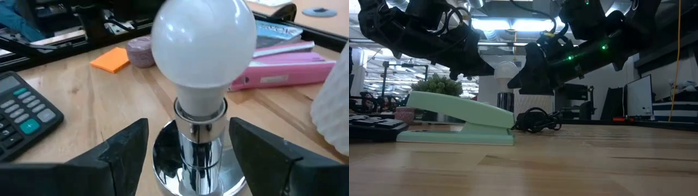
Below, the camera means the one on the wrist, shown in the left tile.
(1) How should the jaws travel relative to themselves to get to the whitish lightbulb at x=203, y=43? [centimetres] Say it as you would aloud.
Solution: Right zero centimetres, then up five centimetres, then back three centimetres.
